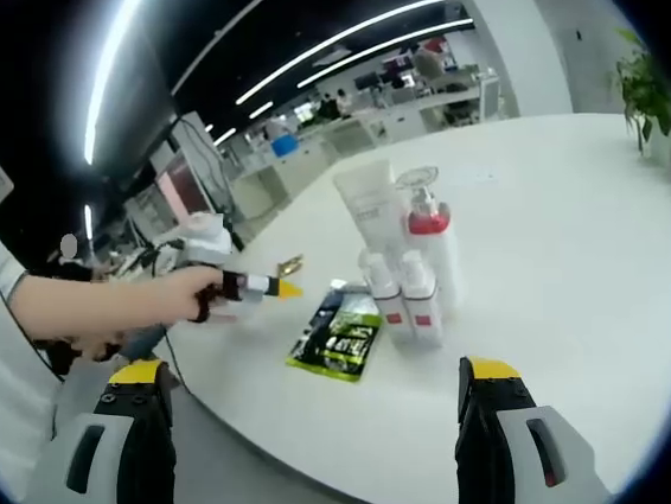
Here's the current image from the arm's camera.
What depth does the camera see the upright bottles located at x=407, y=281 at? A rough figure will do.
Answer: 8 in.
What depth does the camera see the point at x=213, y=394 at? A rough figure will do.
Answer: 12 in.
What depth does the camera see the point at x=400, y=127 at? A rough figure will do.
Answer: 85 in.
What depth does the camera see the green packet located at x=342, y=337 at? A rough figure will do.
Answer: 12 in.
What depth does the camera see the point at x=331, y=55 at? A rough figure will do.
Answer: 140 in.
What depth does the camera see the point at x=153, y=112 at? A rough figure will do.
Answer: 18 in.
